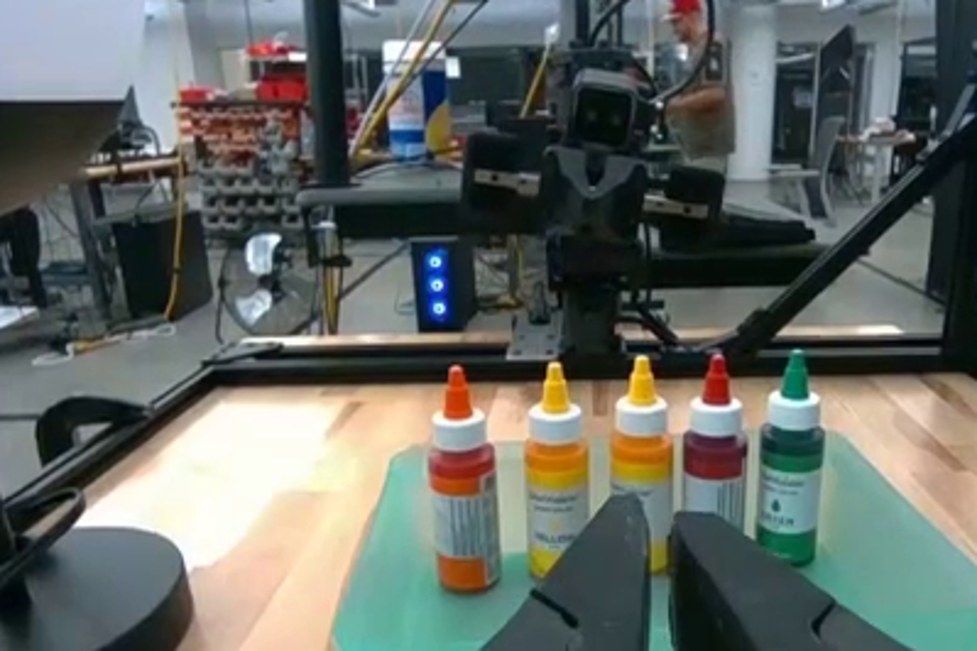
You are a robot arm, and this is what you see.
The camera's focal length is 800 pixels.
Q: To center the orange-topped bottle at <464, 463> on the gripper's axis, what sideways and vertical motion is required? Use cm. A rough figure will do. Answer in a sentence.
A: The alignment correction needed for the orange-topped bottle at <464, 463> in the tool frame is 8 centimetres to the left and 12 centimetres down.
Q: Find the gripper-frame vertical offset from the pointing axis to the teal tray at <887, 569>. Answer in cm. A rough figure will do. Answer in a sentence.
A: For the arm to point straight at the teal tray at <887, 569>, its up/down shift in the gripper frame is 17 centimetres down.
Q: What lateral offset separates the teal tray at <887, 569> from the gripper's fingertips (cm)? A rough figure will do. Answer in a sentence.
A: Measured sideways from the fingers, the position of the teal tray at <887, 569> is 14 centimetres to the right.
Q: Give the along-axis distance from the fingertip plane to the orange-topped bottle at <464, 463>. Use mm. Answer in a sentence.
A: The fingertips would draw level with the orange-topped bottle at <464, 463> after a forward move of 286 millimetres.
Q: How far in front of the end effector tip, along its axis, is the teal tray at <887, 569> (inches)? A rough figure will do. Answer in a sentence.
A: Measured along the approach axis, the fingertips are short of the teal tray at <887, 569> by 10 inches.
